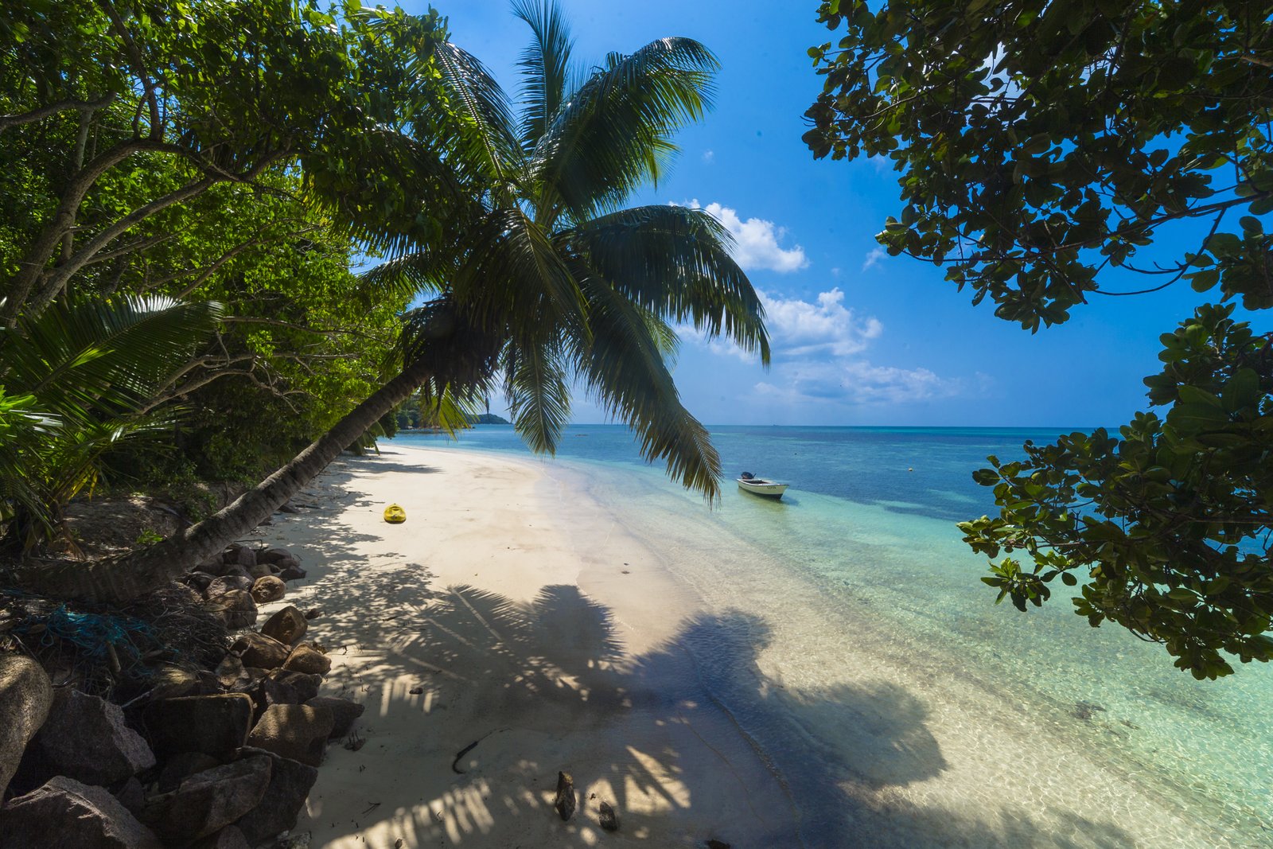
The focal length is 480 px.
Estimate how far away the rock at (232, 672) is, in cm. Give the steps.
Edges: (225, 655), (244, 690)
True size: about 29.4 cm
Size in pixels = sqrt((244 - 225)^2 + (690 - 655)^2) = 40 px
Depth = focal length * true size / size in pixels = 480 * 29.4 / 40 = 352.8 cm
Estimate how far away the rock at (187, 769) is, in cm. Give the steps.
Edges: (157, 791), (216, 758)
True size: about 35.0 cm
Size in pixels = sqrt((216 - 157)^2 + (791 - 758)^2) = 68 px
Depth = focal length * true size / size in pixels = 480 * 35.0 / 68 = 247.1 cm
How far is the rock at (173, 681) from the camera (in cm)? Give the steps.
Edges: (153, 688), (202, 687)
True size: about 29.9 cm
Size in pixels = sqrt((202 - 153)^2 + (688 - 687)^2) = 49 px
Depth = focal length * true size / size in pixels = 480 * 29.9 / 49 = 292.9 cm
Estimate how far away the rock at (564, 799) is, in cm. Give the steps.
Edges: (567, 773), (563, 820)
True size: about 30.0 cm
Size in pixels = sqrt((567 - 563)^2 + (820 - 773)^2) = 47 px
Depth = focal length * true size / size in pixels = 480 * 30.0 / 47 = 306.4 cm
